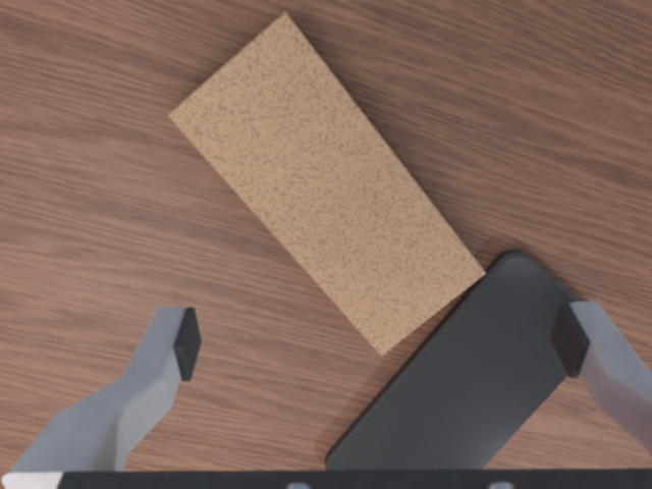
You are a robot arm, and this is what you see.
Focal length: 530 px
range to the phone near (466, 378): 27.8 cm
camera depth of the box near (327, 184): 23.0 cm
estimated depth of pixel (387, 317): 24.9 cm
pixel (439, 26) distance to camera: 24.0 cm
